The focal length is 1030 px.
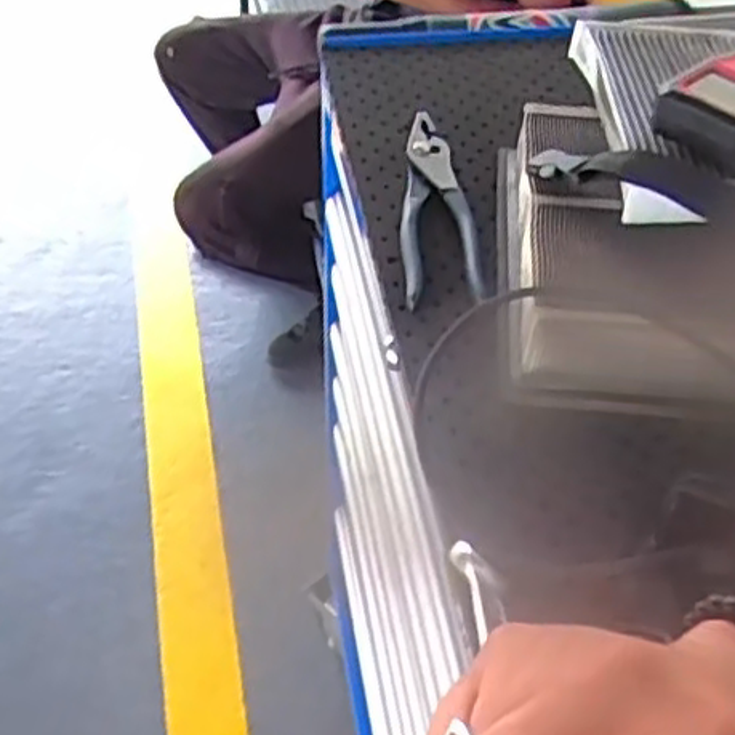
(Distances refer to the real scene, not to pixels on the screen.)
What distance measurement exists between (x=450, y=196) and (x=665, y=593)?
0.308 meters

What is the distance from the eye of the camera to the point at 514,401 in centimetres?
57.0

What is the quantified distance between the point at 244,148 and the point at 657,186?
0.992 meters

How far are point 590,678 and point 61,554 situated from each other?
1.492 m

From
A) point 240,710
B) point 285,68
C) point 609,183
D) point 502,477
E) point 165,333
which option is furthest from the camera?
point 165,333

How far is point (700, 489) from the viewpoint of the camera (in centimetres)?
50.1

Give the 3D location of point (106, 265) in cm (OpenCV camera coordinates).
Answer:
(-51.6, -20.4, 206.2)

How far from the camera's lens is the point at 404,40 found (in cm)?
83.3

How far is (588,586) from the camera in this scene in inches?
19.61

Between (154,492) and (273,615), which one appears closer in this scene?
(273,615)

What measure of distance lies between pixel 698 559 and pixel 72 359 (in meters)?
1.564

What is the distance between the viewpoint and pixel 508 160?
2.257 feet

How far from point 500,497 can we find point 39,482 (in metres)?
1.335

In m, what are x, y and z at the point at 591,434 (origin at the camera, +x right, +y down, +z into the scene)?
(0.122, 0.037, 0.557)

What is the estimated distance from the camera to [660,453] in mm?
548

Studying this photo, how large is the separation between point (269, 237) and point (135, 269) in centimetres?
64.4

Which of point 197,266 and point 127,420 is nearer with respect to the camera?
point 127,420

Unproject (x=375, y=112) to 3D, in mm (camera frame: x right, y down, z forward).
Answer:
(6, -194, 775)

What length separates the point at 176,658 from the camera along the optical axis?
1502mm

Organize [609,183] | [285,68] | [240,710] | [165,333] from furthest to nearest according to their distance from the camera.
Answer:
[165,333]
[285,68]
[240,710]
[609,183]

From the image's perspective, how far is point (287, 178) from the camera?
1442mm

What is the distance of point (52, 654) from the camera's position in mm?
1503

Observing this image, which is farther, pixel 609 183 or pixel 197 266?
pixel 197 266
